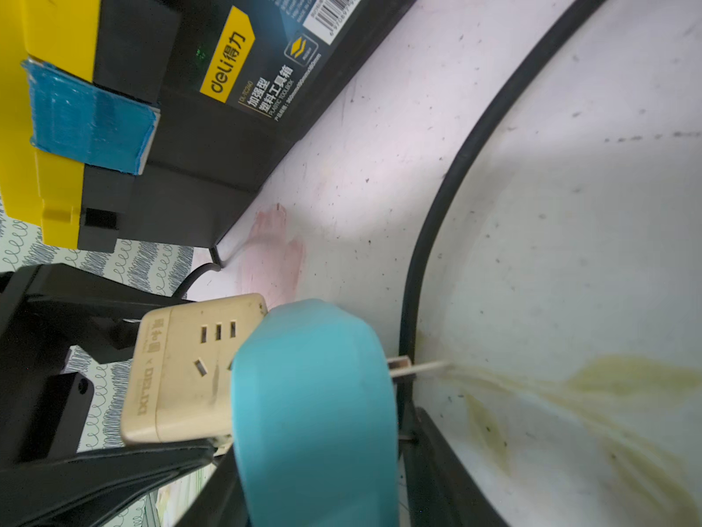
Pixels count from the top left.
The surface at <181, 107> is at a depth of 182 millimeters.
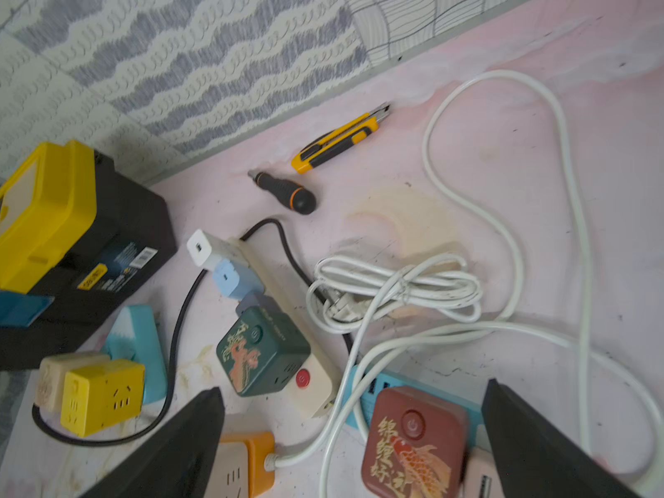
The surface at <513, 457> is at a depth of 79 millimeters.
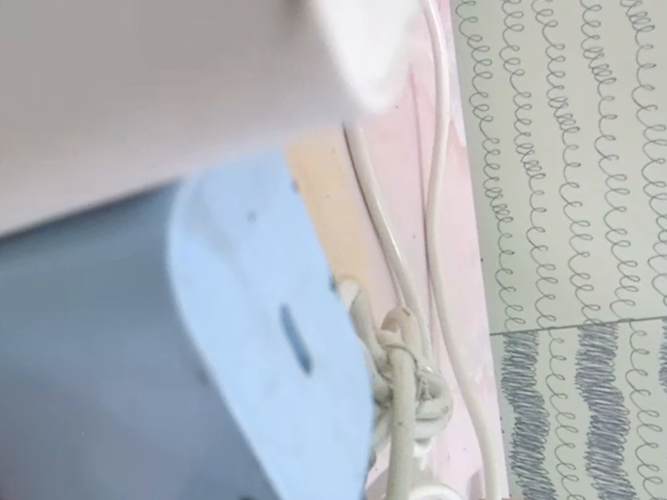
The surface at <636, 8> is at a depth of 631 millimeters.
